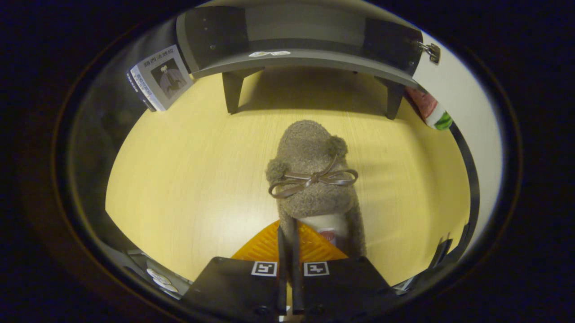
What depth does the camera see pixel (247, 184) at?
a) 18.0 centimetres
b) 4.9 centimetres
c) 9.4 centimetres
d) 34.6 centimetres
a

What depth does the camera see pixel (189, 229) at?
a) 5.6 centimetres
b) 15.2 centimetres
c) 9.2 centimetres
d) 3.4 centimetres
b

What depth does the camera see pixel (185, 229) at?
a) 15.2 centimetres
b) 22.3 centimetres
a

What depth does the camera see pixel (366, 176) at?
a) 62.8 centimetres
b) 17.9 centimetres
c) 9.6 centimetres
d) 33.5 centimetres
b

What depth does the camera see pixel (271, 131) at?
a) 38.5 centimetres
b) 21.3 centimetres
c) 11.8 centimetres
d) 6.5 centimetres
b

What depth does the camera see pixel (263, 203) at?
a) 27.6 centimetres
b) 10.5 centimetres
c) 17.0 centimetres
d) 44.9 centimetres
c

